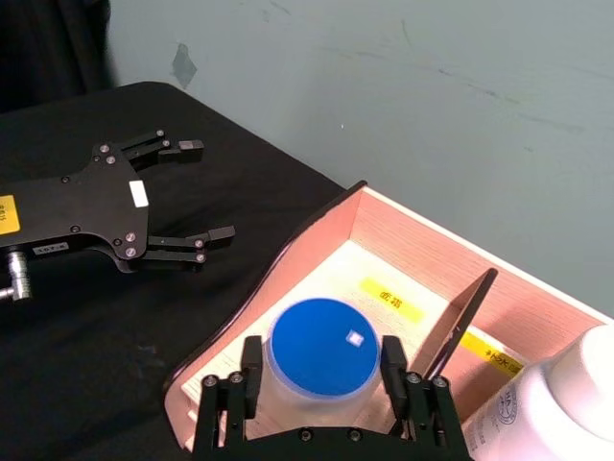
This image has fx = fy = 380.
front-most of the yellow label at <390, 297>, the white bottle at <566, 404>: The white bottle.
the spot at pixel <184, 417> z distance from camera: 0.236 metres.
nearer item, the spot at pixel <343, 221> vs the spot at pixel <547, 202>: The spot at pixel <343, 221>.
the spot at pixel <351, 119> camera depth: 0.462 metres.
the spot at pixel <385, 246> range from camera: 0.294 metres.
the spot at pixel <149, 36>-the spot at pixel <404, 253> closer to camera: The spot at pixel <404, 253>.
